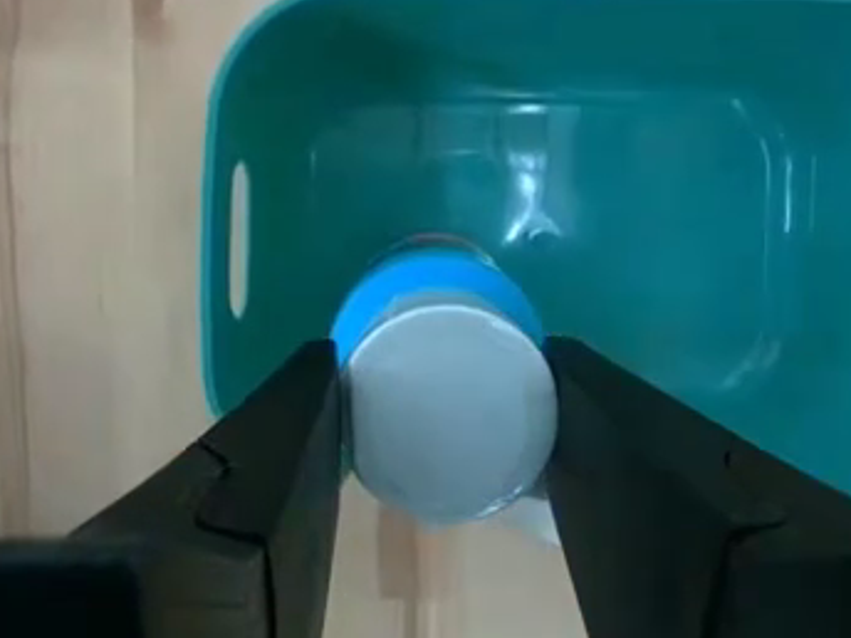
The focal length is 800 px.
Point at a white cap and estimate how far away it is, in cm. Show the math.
Pixel: (439, 419)
Opposite edges: (442, 298), (461, 519)
Span in the image = sqrt((461 - 442)^2 + (519 - 298)^2) = 222 px
Actual span: about 2.7 cm
Distance = focal length * actual span / span in the image = 800 * 2.7 / 222 = 9.7 cm
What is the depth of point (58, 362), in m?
0.219
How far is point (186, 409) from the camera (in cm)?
21.9
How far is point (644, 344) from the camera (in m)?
0.214
